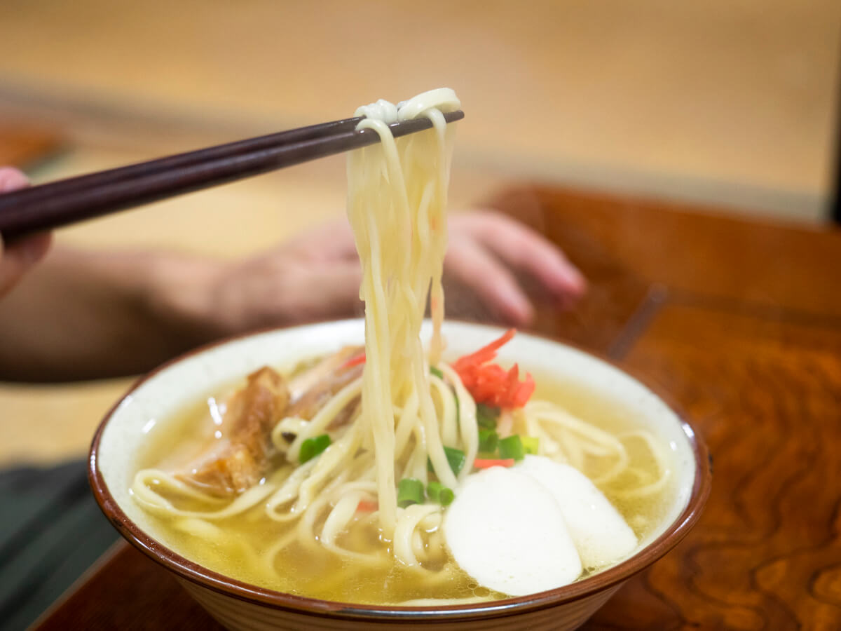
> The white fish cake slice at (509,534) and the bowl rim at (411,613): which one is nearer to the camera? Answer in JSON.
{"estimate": "bowl rim"}
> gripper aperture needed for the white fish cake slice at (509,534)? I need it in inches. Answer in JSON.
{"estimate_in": 1.4}
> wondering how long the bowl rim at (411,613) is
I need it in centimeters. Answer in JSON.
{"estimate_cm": 16.0}
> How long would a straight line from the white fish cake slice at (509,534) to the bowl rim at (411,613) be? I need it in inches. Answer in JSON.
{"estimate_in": 2.3}
